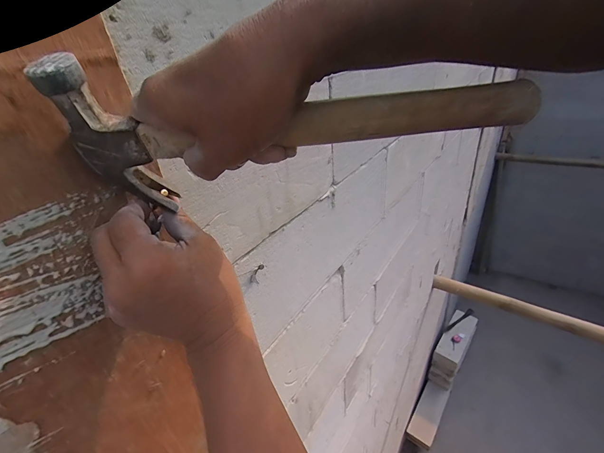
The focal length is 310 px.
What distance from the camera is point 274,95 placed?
172mm

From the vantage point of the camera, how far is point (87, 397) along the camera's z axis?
0.284m

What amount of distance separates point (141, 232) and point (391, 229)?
84.7cm

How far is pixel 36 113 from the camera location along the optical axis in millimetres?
208

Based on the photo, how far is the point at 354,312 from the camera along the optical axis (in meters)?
0.874

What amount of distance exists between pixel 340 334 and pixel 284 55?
757 millimetres

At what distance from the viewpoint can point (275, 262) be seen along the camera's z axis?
498 millimetres

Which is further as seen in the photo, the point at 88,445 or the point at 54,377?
the point at 88,445

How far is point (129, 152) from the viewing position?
22.4cm

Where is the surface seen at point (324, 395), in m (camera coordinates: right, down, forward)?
(0.060, 0.449, 0.818)

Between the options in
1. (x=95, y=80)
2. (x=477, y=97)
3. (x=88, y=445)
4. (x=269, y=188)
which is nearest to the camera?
(x=477, y=97)

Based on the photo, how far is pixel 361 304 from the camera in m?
0.890

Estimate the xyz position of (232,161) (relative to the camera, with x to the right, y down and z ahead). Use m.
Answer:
(-0.045, -0.042, 0.198)

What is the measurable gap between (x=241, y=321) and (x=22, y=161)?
0.191 m

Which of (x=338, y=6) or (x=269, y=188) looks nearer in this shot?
(x=338, y=6)

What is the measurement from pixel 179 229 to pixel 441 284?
1.989 m

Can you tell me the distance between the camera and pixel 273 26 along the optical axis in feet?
0.512

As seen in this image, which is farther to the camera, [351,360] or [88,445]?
[351,360]

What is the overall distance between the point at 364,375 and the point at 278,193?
95.7 cm

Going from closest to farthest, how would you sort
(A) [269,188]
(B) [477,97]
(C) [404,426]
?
1. (B) [477,97]
2. (A) [269,188]
3. (C) [404,426]

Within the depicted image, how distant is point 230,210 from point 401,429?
2.547 meters

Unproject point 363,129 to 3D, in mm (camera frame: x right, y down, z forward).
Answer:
(43, -67, 215)

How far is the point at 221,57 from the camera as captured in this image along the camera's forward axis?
0.537 ft
